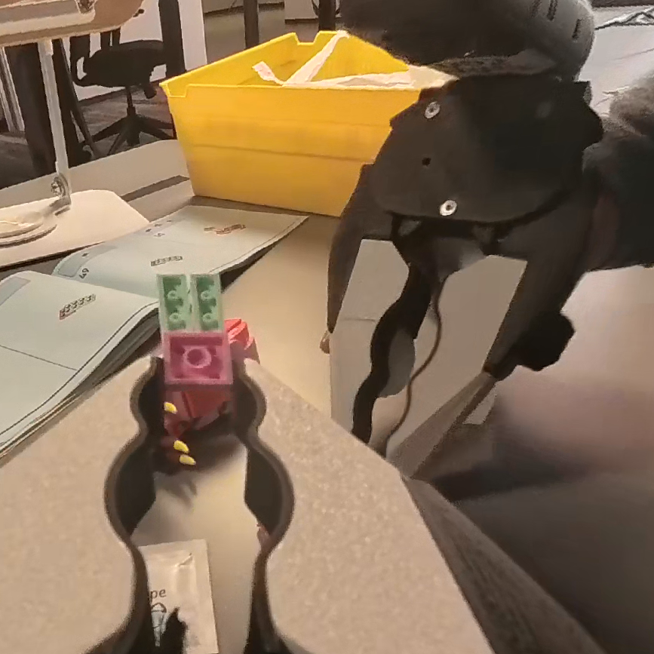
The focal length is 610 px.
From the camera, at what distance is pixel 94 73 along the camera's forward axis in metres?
3.244

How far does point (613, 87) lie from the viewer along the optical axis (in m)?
0.915

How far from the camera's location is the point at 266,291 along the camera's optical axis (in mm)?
425

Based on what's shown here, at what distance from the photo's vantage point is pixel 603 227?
277mm

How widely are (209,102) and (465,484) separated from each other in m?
0.415

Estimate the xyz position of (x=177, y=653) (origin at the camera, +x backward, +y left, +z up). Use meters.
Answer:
(-0.179, 0.048, -0.107)

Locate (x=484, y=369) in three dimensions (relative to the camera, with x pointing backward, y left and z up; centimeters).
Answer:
(-23.4, -5.4, -1.8)

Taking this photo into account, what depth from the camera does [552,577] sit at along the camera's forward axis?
219mm

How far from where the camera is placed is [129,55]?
3.169 meters

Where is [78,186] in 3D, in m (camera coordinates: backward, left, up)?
(-0.668, 0.278, 0.154)

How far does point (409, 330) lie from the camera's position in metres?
0.281

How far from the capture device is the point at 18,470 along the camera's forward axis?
0.087 metres

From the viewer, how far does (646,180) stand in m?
0.276
